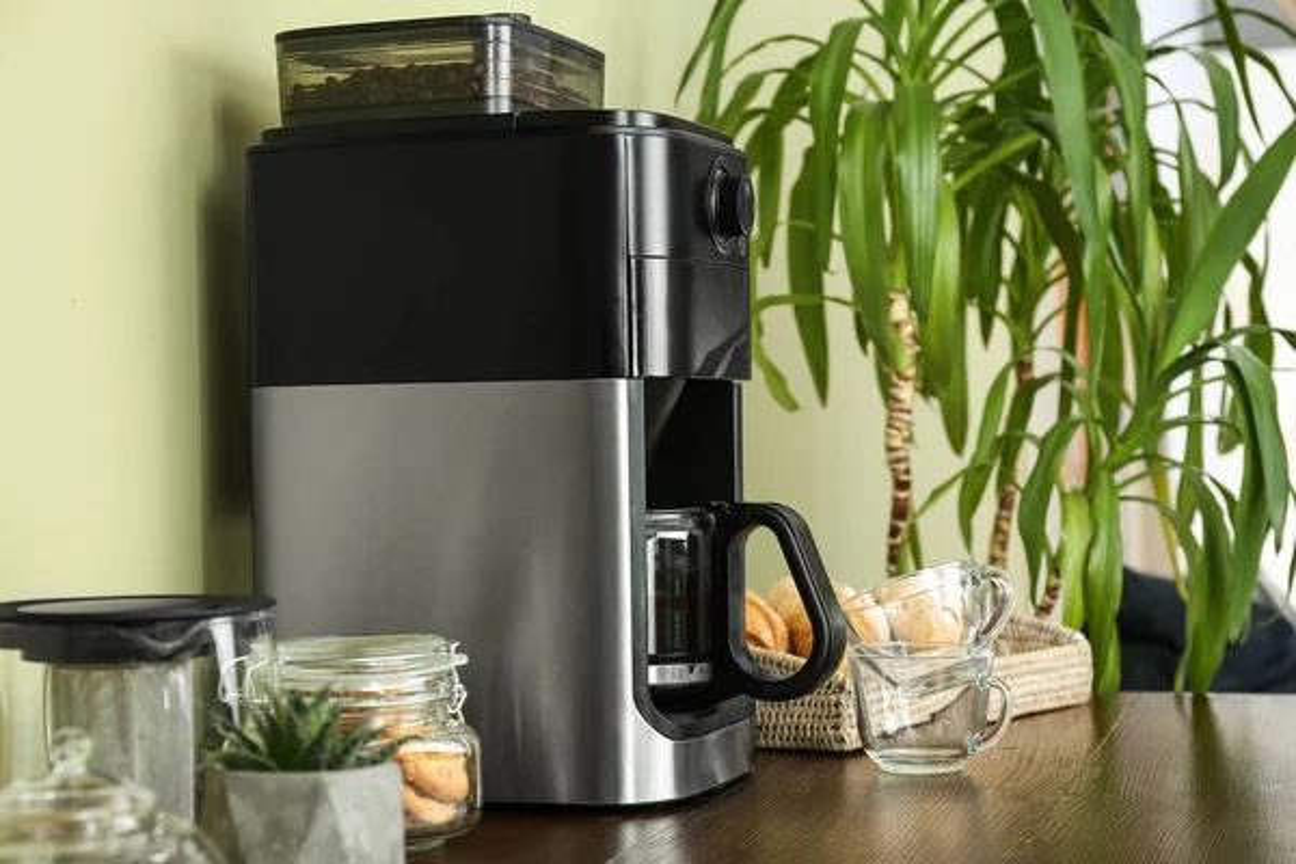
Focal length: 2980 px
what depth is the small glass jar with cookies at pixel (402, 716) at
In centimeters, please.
Approx. 146.4 cm
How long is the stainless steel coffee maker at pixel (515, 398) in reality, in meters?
Approx. 0.436 m
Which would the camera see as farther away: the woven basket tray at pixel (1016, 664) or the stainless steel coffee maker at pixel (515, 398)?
The woven basket tray
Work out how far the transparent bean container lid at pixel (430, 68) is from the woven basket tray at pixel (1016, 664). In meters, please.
Approx. 0.596 m
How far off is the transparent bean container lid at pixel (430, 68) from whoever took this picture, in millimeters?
Approx. 1651 mm
